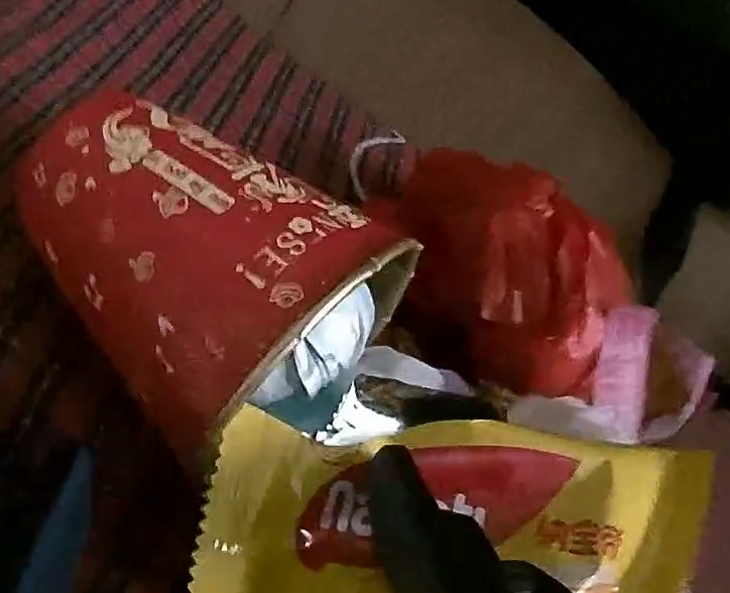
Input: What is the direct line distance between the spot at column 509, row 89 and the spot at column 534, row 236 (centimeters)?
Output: approx 12.7 centimeters
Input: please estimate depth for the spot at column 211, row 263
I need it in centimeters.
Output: 11.3 centimeters or so.
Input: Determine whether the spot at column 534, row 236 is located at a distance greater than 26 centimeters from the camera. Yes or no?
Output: no
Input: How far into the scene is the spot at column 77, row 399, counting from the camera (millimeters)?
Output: The depth is 148 millimeters.
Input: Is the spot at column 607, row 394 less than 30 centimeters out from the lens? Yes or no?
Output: yes
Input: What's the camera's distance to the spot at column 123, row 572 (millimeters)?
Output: 130 millimeters, roughly.
